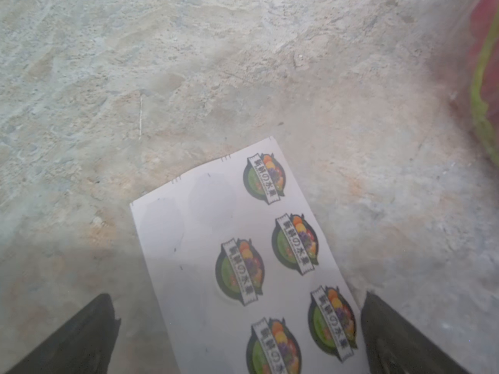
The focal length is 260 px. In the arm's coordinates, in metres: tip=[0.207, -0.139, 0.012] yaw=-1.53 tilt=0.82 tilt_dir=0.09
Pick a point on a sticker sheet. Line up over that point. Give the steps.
Sticker sheet: at (167, 229)
Going straight down, the gripper lands at: (239, 297)
Error right in the picture ≈ -0.032 m
Error up in the picture ≈ 0.025 m
Picture right, in the arm's axes = (cos(yaw), sin(yaw)) = (cos(-1.53), sin(-1.53)) = (0.041, -0.999)
Picture up, in the arm's axes = (-sin(yaw), cos(yaw)) = (0.999, 0.041)
Move = error right × picture right + error up × picture up = -0.032 × (0.041, -0.999) + 0.025 × (0.999, 0.041) = (0.024, 0.033) m
Target = tip + move = (0.207, -0.139) + (0.024, 0.033) = (0.231, -0.106) m
Distance to move = √(0.024² + 0.033²) = 0.041 m
Lined up before moving (within 0.02 m)? 0.041 ≥ 0.02, so no
